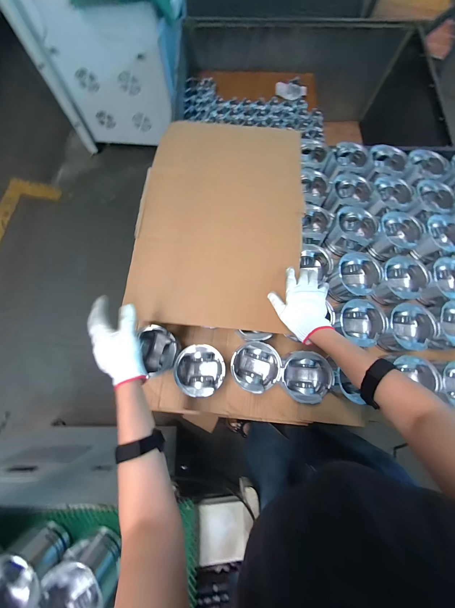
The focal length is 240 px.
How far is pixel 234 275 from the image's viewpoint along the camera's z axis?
0.615 meters

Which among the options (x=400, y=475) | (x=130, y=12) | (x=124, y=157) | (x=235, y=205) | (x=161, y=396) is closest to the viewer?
(x=400, y=475)

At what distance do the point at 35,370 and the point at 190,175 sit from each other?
4.639 feet

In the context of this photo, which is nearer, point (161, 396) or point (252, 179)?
point (161, 396)

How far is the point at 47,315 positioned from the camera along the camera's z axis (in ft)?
4.846

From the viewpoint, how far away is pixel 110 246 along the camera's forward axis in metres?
1.705

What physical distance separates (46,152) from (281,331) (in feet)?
8.020

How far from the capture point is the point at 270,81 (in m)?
1.206

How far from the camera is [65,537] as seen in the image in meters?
0.489

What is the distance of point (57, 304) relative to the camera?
1518 mm

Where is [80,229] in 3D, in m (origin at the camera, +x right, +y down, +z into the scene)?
(-1.012, -0.509, 1.628)

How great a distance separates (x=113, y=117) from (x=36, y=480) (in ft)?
6.198

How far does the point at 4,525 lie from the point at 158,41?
6.147 feet

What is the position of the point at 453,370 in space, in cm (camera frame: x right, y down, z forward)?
(54.2, 16.0, 56.7)

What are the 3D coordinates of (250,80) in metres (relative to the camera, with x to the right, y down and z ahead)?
(0.121, -1.163, 1.232)

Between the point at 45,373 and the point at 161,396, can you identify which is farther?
the point at 45,373

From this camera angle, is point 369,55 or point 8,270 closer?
point 369,55

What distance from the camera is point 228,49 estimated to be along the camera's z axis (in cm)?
119.1

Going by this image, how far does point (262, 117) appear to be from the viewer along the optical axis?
1.138 metres

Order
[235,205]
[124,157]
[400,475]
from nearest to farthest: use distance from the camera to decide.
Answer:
[400,475] → [235,205] → [124,157]

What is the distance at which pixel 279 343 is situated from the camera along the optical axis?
2.042 feet

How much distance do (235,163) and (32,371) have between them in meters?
1.525

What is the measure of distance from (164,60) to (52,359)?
1734 millimetres
